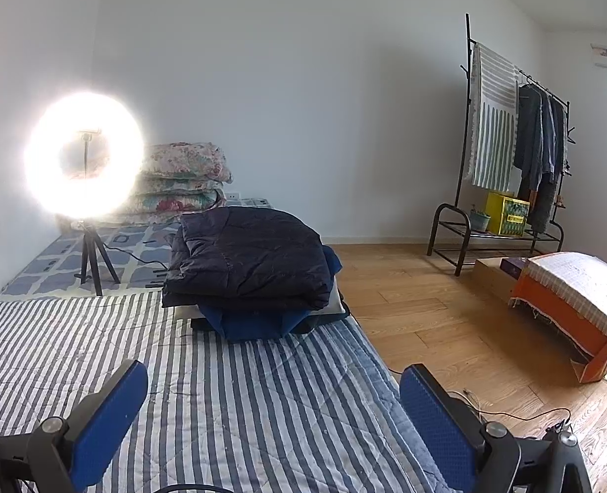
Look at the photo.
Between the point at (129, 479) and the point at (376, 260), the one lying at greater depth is the point at (376, 260).
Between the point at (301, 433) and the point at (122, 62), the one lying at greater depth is the point at (122, 62).
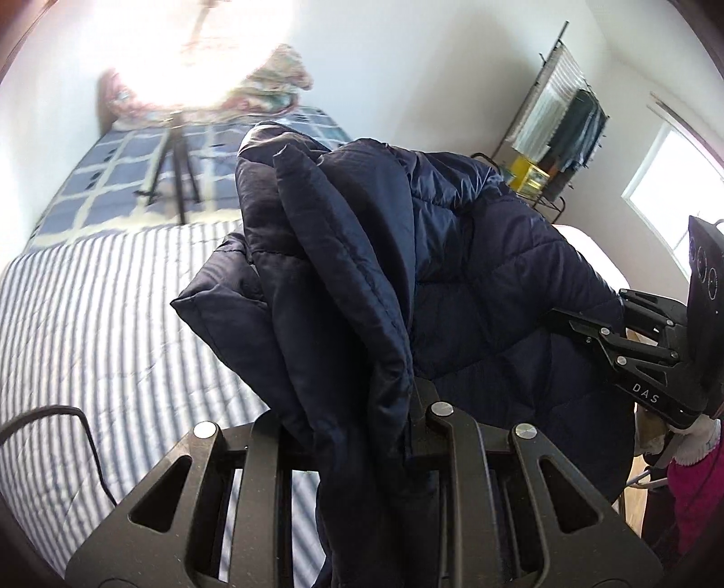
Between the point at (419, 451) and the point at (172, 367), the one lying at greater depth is the point at (172, 367).
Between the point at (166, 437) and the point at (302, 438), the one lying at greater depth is the point at (166, 437).
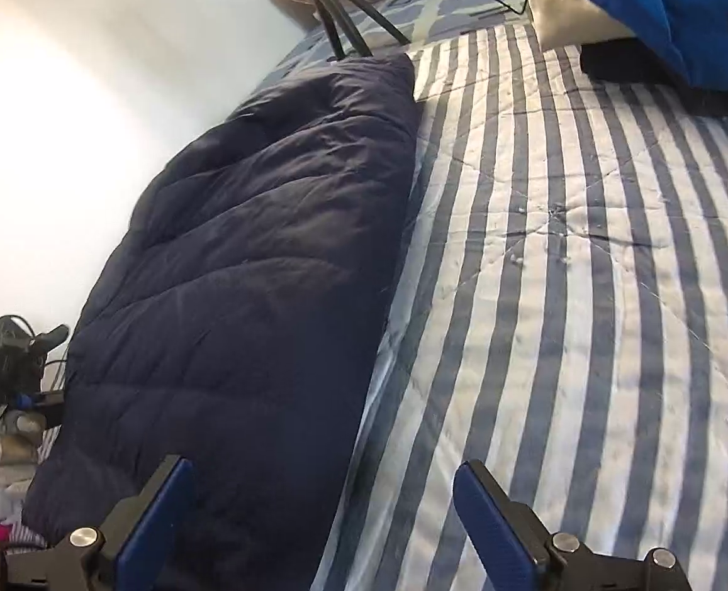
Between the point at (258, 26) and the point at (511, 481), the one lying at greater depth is the point at (258, 26).
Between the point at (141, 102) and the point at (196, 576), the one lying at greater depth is the point at (141, 102).
